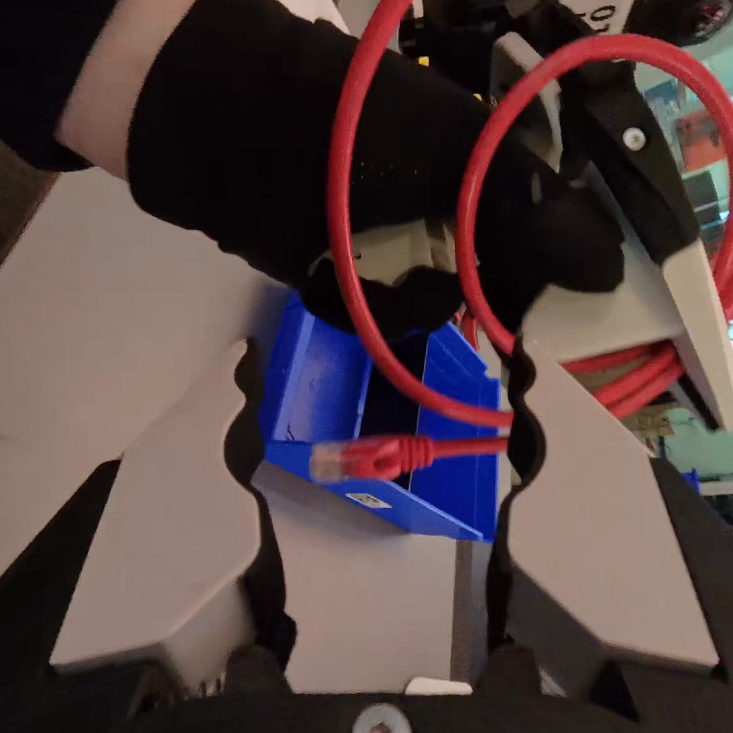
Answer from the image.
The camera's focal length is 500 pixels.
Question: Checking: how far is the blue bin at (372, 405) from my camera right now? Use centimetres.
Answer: Approx. 54.7 centimetres.

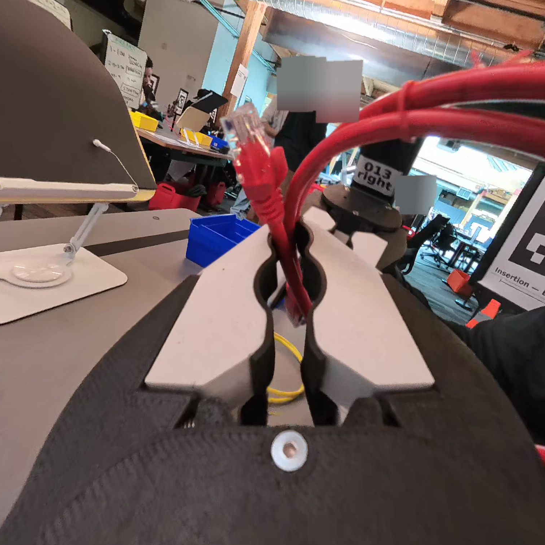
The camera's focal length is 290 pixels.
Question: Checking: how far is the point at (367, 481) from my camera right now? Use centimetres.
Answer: Approx. 4.8 centimetres.

